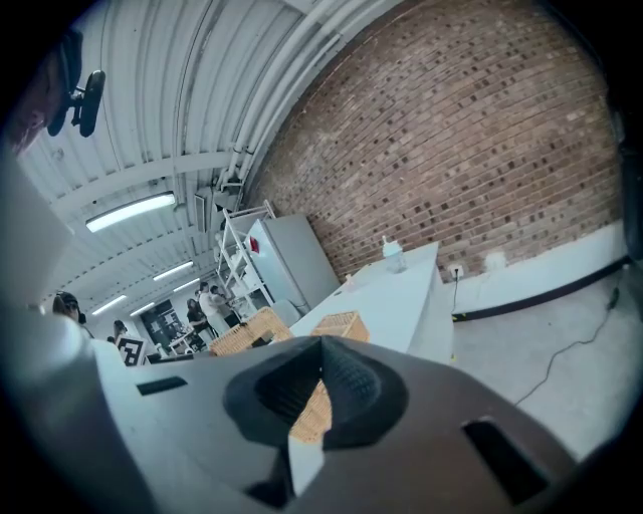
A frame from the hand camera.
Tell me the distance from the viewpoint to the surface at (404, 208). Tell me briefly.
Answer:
The surface at (404, 208) sits about 1.01 m away.
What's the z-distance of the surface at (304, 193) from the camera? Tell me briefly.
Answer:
Estimated at 1.56 m.
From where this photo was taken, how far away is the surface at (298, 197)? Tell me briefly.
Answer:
1.64 m from the camera.
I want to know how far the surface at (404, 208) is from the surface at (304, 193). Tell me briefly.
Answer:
They're about 1.02 m apart.
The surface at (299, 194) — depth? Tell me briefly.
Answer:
Looks like 1.61 m.
